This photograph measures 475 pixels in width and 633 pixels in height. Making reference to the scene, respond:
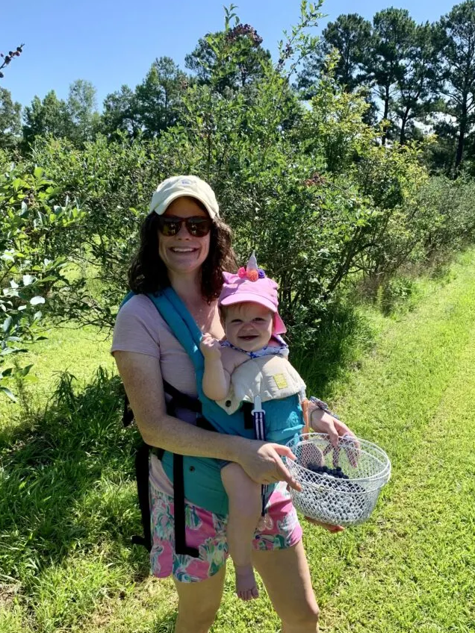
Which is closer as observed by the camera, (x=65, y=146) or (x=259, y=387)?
(x=259, y=387)

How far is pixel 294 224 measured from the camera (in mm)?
4390

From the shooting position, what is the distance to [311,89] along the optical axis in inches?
226

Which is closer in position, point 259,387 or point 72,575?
point 259,387

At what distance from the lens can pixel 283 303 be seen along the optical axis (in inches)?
207

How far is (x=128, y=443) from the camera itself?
384 cm

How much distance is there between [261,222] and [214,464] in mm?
3199

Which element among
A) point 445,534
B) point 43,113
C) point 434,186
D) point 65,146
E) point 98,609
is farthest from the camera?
point 43,113

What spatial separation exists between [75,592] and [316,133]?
19.3 ft

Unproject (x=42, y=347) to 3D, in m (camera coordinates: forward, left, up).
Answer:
(6.72, 2.89, -0.46)

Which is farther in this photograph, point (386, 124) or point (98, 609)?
point (386, 124)

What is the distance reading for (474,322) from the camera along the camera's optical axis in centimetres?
781

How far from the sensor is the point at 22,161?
5.17 m

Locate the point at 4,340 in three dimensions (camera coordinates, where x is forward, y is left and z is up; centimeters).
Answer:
(186, 96, -10)

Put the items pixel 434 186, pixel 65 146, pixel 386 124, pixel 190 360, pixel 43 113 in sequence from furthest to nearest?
pixel 43 113 → pixel 434 186 → pixel 386 124 → pixel 65 146 → pixel 190 360

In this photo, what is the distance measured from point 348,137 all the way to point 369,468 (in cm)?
562

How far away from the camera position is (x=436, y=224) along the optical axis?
11098 mm

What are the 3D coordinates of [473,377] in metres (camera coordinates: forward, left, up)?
(5.70, -2.95, -0.76)

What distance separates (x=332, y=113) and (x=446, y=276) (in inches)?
237

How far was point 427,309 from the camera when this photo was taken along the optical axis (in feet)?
27.2

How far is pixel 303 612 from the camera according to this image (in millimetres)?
1584

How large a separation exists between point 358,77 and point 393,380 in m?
53.1

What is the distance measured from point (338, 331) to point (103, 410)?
339 centimetres
